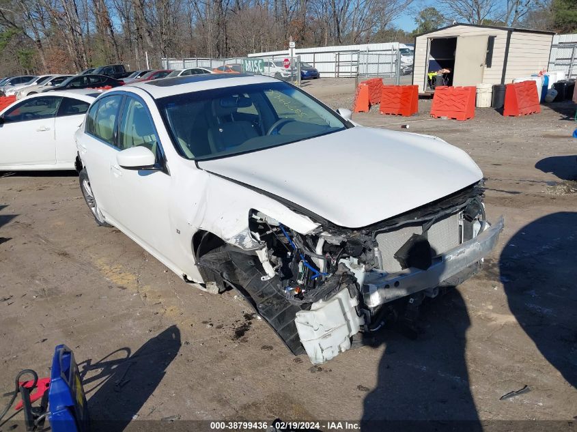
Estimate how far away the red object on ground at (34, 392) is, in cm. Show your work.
Edges: (14, 409), (49, 378)
Physical size ≈ 30.0 cm
Size in pixels = √((49 - 14)² + (409 - 378)²) = 47 px
Focal length ≈ 460 px
Depth = focal length × physical size / size in pixels = 460 × 30.0 / 47 = 293.6 cm
